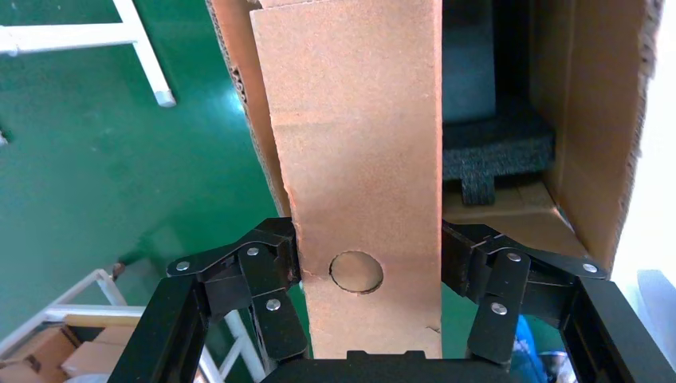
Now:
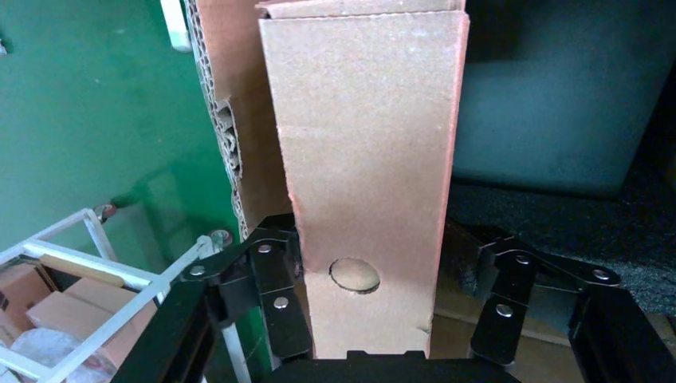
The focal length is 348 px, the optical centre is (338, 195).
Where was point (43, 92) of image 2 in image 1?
[44, 170]
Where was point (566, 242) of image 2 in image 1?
[456, 148]
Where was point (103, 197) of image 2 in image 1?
[111, 257]
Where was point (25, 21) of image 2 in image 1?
[24, 112]
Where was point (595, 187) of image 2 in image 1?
[476, 116]
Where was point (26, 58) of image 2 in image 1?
[27, 143]
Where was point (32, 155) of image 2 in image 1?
[37, 233]
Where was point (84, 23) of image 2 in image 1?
[78, 102]
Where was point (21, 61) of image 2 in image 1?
[22, 147]
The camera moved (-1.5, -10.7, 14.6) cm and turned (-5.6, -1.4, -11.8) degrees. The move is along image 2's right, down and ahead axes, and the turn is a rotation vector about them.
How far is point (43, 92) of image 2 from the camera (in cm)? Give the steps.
Same point in image 1: (44, 170)
Lens distortion: small
With the camera's turn undone = (44, 170) rotated by (5.6, 1.4, 11.8) degrees = (67, 77)
Shift in x = 67 − 43 = 24 px
Pixels from centre = 67 − 338 = -271 px
Depth = (focal length × move right − pixels from centre × move ahead) / shift = (348 × (-1.5) − (-271) × 14.6) / 24 = (-522 − (-3956.6)) / 24 = 3434.6 / 24 = 143.1 cm
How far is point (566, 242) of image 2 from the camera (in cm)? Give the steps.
Same point in image 1: (456, 148)
Lens distortion: small
With the camera's turn undone = (456, 148) rotated by (5.6, 1.4, 11.8) degrees = (478, 139)
Shift in y = 139 − 242 = -103 px
Pixels from centre = 139 − 195 = -56 px
Depth = (focal length × move down − pixels from centre × move ahead) / shift = (348 × (-10.7) − (-56) × 14.6) / (-103) = (-3723.6 − (-817.6)) / (-103) = -2906 / (-103) = 28.2 cm
